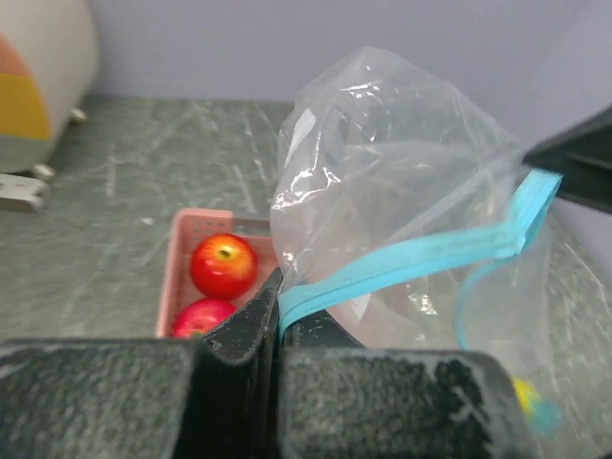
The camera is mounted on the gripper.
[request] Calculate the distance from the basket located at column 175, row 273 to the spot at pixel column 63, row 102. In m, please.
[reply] roughly 0.246 metres
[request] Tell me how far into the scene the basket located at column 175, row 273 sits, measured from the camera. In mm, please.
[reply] roughly 405 millimetres
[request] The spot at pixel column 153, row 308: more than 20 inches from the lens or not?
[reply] no
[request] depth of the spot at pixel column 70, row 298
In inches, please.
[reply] roughly 16.6 inches
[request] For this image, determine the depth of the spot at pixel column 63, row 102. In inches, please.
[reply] roughly 17.2 inches
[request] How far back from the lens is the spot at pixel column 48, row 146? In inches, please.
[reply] roughly 17.1 inches
